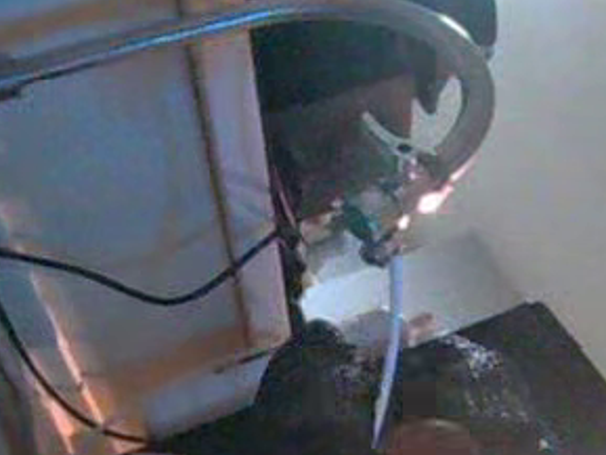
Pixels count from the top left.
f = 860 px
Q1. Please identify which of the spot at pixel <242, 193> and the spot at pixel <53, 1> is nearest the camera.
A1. the spot at pixel <53, 1>

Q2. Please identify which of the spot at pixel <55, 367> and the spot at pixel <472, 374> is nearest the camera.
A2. the spot at pixel <472, 374>

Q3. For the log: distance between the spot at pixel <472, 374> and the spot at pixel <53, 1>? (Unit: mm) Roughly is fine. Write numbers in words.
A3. four hundred seventy-seven millimetres

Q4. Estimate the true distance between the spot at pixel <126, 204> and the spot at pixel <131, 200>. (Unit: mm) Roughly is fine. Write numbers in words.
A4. five millimetres

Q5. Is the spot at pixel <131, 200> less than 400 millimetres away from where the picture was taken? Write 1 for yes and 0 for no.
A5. 0

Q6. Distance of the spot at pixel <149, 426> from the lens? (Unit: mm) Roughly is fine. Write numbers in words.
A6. six hundred thirty-seven millimetres

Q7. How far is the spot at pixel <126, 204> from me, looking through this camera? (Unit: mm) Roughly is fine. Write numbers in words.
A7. six hundred fifty-one millimetres

